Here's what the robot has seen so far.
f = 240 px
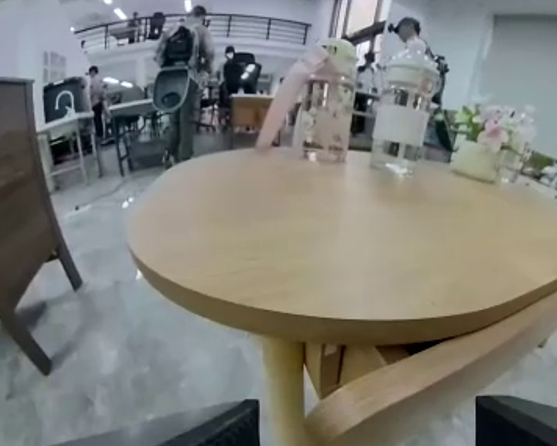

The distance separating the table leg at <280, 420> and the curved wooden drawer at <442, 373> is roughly 20.7 cm.
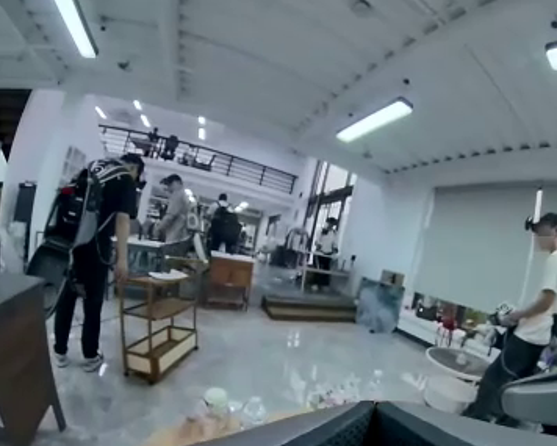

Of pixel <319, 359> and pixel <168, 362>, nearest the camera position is pixel <168, 362>.
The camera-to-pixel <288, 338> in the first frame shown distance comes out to 8.5 cm.
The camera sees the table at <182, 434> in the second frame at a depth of 57.6 cm.
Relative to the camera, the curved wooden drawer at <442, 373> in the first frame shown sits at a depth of 5.4 cm.
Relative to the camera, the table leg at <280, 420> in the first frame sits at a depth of 19.1 cm.
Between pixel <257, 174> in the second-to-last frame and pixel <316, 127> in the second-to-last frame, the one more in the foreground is pixel <257, 174> in the second-to-last frame.
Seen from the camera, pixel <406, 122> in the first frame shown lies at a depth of 30.6 cm.
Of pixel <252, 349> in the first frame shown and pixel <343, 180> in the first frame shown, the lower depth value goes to pixel <343, 180> in the first frame shown.
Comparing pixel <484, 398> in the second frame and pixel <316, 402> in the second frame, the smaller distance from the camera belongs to pixel <316, 402> in the second frame.
